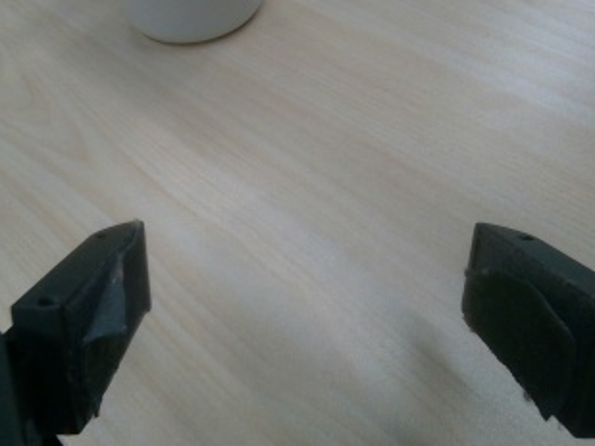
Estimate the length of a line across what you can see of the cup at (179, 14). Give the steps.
True size ≈ 6.1 cm
Endpoints: (126, 14), (255, 14)
Apparent size = 255 − 126 = 129 px
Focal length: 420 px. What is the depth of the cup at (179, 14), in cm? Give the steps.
Distance from the camera = focal length × true size ÷ apparent size = 420 × 6.1 ÷ 129 = 19.9 cm
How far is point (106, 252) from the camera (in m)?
0.080
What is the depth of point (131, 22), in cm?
20.5
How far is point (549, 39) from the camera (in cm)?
17.8
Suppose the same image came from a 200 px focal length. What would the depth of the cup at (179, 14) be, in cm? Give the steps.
Distance from the camera = focal length × true size ÷ apparent size = 200 × 6.1 ÷ 129 = 9.5 cm
